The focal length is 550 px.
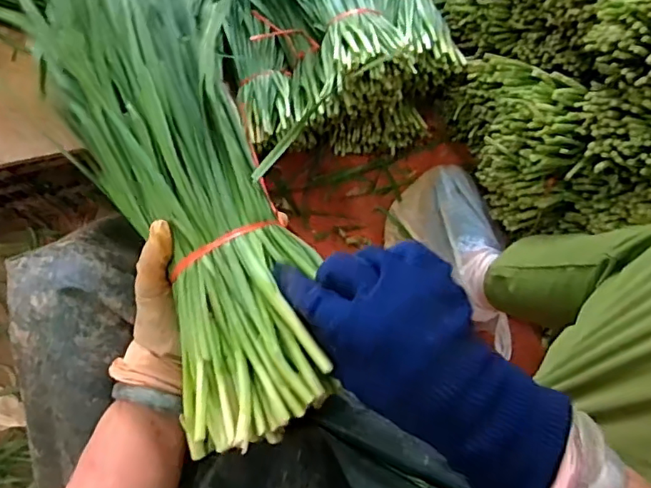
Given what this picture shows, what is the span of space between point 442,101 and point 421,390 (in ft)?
2.228

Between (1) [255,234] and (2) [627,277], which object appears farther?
(2) [627,277]

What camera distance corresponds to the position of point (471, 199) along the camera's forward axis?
814 millimetres

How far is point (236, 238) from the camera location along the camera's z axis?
351mm

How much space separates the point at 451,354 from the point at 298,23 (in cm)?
65.6

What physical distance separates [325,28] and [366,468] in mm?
567

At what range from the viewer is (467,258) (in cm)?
77.1

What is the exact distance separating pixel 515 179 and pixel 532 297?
16.9 cm

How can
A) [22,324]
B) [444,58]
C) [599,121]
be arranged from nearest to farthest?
[22,324] → [599,121] → [444,58]

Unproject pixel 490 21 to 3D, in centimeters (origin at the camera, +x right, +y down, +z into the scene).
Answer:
(23.0, -31.5, 77.6)

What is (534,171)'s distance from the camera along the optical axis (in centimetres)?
70.4

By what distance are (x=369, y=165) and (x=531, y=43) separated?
11.21 inches

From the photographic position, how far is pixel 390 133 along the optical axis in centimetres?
82.3

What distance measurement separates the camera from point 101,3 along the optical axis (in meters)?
0.377

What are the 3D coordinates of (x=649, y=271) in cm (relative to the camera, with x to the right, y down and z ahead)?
(26.6, 2.1, 48.3)

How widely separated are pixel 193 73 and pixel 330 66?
36.2 cm

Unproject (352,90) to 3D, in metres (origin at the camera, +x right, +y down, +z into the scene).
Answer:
(0.034, -0.202, 0.708)

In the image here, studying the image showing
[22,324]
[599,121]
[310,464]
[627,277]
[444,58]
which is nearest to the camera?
[310,464]

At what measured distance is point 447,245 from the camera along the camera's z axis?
2.568 ft

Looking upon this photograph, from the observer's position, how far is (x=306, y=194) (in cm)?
87.2

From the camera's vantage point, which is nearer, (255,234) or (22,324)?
(255,234)

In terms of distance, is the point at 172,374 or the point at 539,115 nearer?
the point at 172,374

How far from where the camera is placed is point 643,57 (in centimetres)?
57.6
